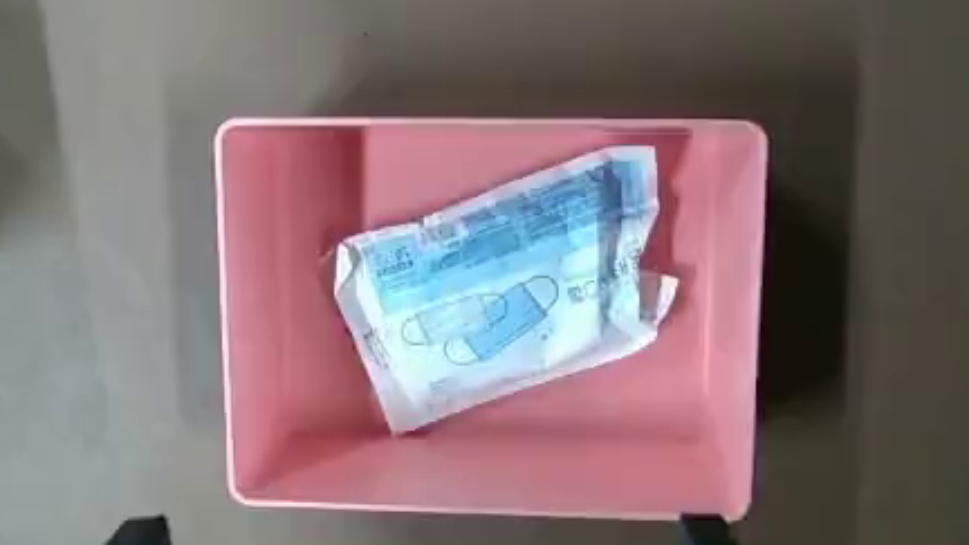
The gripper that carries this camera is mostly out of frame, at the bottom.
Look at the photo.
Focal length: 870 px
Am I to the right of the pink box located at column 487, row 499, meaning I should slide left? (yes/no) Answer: No
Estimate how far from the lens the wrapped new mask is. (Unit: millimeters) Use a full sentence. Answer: The wrapped new mask is at a depth of 586 millimetres.
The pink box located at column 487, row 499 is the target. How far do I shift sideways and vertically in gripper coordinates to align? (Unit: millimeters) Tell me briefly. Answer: It's 12 millimetres right and 163 millimetres down.
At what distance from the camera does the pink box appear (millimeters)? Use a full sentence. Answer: In this image, the depth of the pink box is roughly 540 millimetres.
